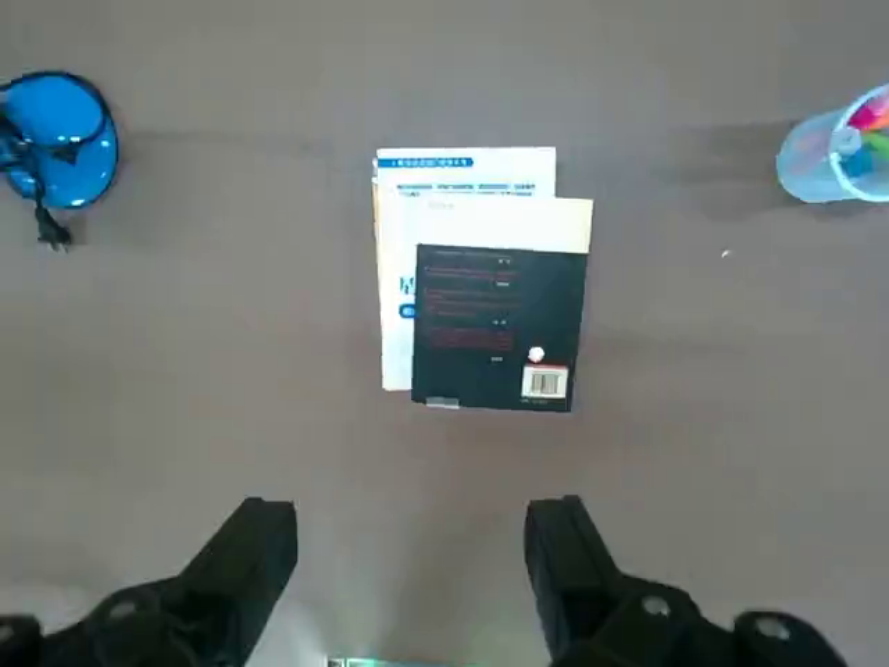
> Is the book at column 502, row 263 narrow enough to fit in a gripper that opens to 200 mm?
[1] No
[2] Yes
2
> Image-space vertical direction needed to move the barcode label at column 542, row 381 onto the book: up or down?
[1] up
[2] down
1
